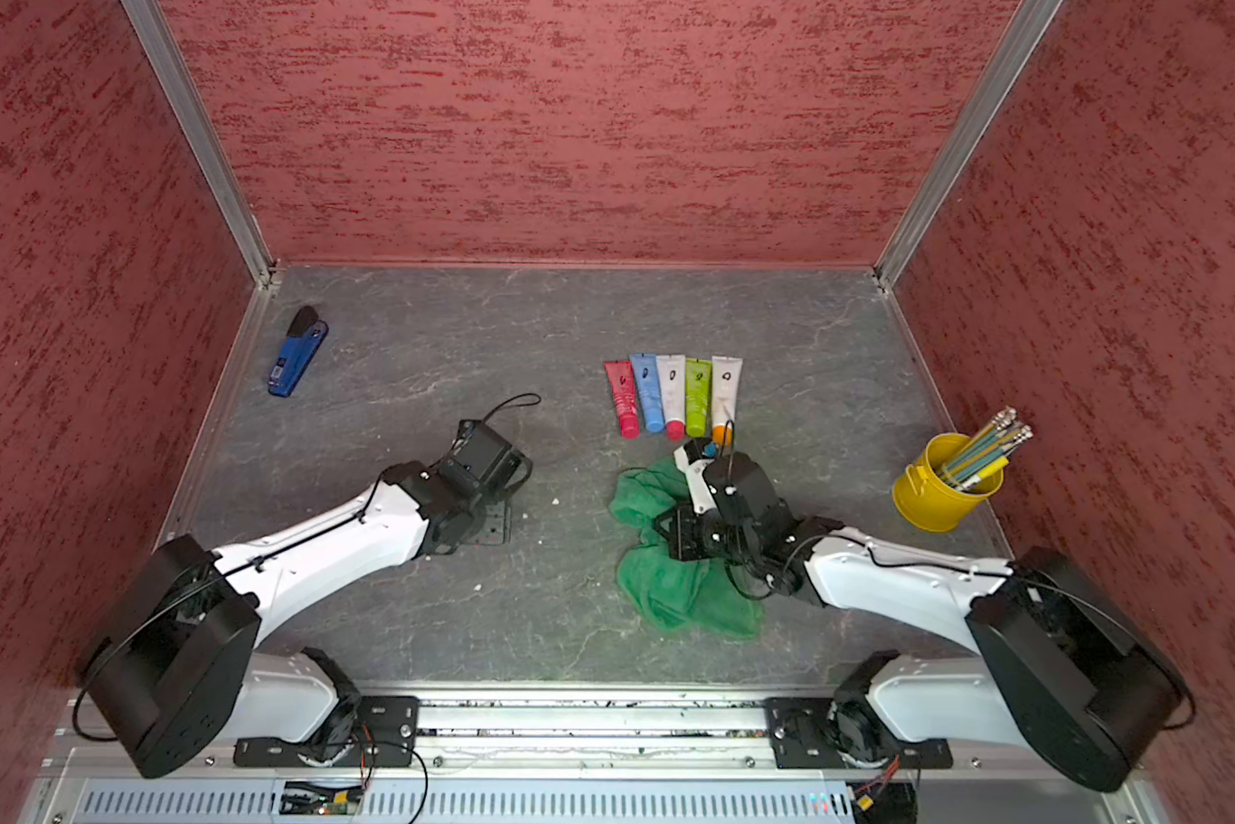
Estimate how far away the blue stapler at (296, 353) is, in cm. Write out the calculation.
Edge pixels: (275, 396), (317, 310)
True size ≈ 15.9 cm
Apparent size = √((317 - 275)² + (396 - 310)²) = 96 px
Focal length ≈ 650 px
Distance from the camera = focal length × true size / apparent size = 650 × 15.9 / 96 = 107.7 cm
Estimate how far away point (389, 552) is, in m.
0.569
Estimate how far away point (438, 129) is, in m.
1.035
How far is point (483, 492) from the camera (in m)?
0.686
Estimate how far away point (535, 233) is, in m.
1.211
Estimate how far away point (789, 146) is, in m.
1.061
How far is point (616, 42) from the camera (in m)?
0.920
